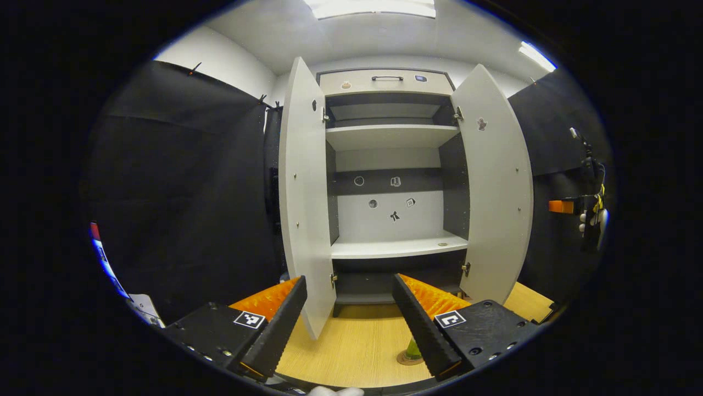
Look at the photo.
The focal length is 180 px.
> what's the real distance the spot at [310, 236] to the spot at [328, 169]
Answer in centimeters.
31.4 cm
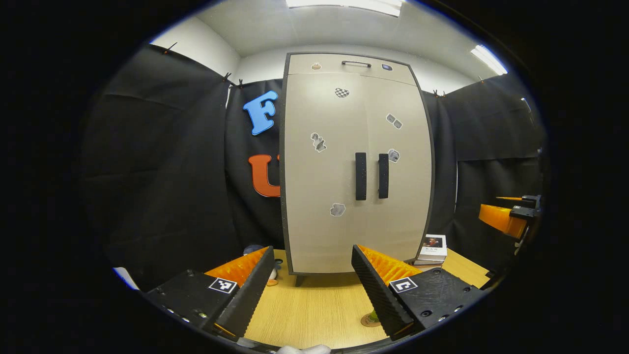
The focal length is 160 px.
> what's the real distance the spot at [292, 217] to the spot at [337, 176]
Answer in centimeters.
18.1 cm
